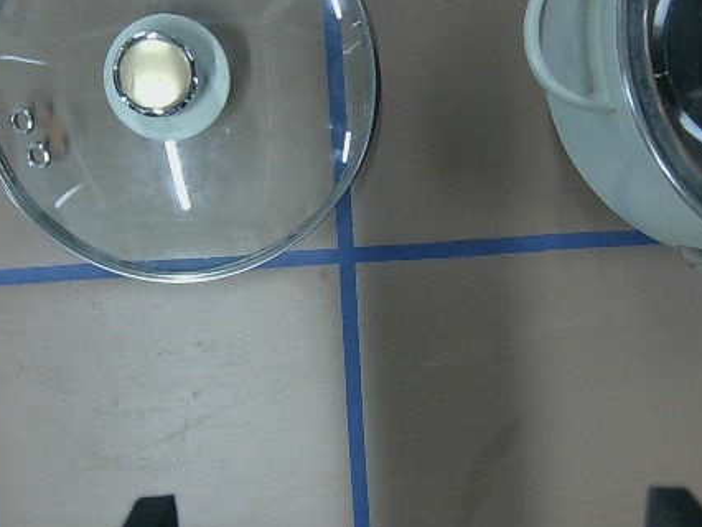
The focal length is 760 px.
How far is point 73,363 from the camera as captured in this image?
48.2 cm

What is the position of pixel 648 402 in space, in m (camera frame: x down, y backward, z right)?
(0.089, -0.492, 0.190)

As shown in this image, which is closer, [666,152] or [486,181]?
[666,152]

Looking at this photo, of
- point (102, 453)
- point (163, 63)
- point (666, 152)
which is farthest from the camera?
point (102, 453)

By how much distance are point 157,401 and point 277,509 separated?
105 mm

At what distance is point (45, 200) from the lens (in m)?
0.47

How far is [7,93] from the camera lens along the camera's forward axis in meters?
0.45

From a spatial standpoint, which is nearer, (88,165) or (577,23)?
(577,23)

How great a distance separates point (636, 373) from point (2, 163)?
41.4 cm

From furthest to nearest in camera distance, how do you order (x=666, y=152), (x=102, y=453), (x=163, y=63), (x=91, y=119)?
(x=102, y=453)
(x=91, y=119)
(x=163, y=63)
(x=666, y=152)

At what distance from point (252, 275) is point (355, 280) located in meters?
0.06

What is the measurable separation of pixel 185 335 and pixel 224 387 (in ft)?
0.14

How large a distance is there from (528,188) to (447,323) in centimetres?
9.8

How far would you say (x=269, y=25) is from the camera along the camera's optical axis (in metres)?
0.45

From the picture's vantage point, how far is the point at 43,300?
0.47 m

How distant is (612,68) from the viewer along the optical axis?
0.33m

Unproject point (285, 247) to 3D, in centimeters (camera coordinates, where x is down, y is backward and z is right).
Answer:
(-1.0, -46.8, -4.0)

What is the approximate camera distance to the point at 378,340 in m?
0.48

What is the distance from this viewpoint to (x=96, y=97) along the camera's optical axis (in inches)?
17.96

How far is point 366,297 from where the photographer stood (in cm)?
47.9

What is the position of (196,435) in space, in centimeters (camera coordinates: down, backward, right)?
(11.0, -49.1, -9.8)

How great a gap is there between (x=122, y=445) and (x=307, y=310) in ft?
0.48

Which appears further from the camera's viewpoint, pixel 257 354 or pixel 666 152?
pixel 257 354
